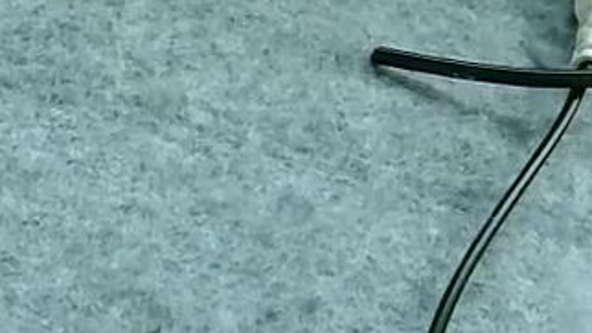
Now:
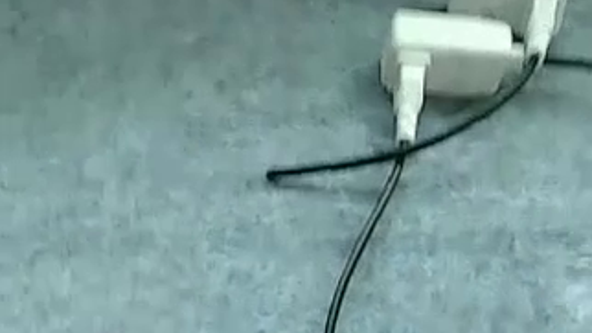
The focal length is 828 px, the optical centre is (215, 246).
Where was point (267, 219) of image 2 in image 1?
[356, 125]
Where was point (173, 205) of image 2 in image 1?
[224, 65]
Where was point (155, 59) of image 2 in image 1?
out of view
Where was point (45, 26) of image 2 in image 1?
out of view
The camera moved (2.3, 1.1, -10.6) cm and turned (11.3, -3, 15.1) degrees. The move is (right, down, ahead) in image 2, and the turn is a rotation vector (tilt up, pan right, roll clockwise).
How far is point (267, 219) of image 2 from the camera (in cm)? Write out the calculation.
Same point in image 1: (356, 125)
Lens distortion: small
Corrected for the turn = (356, 125) rotated by (-11.3, 3, -15.1) degrees = (383, 249)
Parallax in x = 383 - 267 = 116 px
Pixels from centre = 383 - 215 = 168 px
Depth = (focal length × move right - pixels from centre × move ahead) / parallax = (828 × 2.3 - 168 × (-10.6)) / 116 = (1904.4 - (-1780.8)) / 116 = 3685.2 / 116 = 31.8 cm
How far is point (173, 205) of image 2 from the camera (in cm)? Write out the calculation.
Same point in image 1: (224, 65)
Lens distortion: small
Corrected for the turn = (224, 65) rotated by (-11.3, 3, -15.1) degrees = (241, 227)
Parallax in x = 241 - 173 = 68 px
Pixels from centre = 241 - 215 = 26 px
Depth = (focal length × move right - pixels from centre × move ahead) / parallax = (828 × 2.3 - 26 × (-10.6)) / 68 = (1904.4 - (-275.6)) / 68 = 2180 / 68 = 32.1 cm
